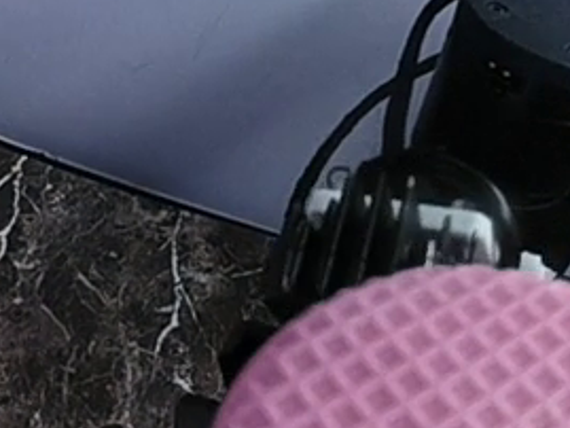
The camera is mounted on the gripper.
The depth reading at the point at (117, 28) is 72.1 cm.
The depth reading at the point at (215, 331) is 62.5 cm.
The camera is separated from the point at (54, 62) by 74.6 cm.
